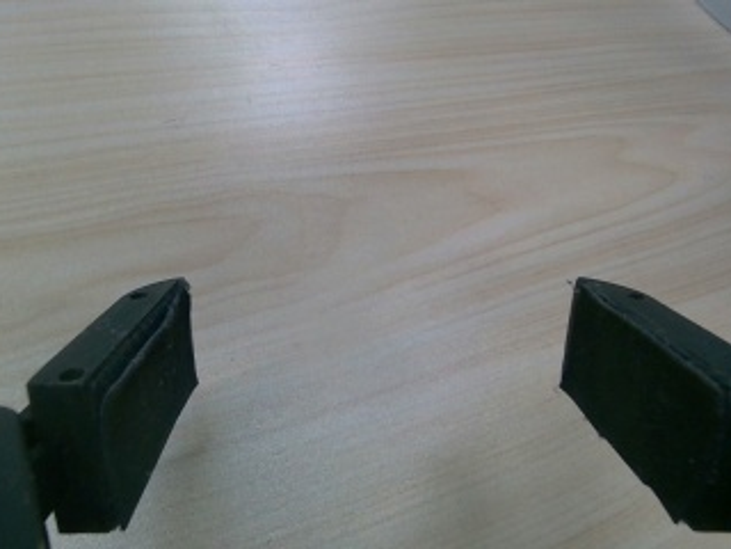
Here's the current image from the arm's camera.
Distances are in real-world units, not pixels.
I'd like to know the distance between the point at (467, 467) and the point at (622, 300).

6.3 centimetres

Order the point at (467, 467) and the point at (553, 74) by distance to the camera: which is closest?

the point at (467, 467)

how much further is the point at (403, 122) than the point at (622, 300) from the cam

10.2 centimetres

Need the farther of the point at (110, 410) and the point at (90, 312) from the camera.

the point at (90, 312)

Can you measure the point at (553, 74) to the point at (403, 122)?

8.4 centimetres

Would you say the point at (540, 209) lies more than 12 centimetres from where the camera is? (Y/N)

Y

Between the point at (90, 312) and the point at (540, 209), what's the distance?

15.0 centimetres

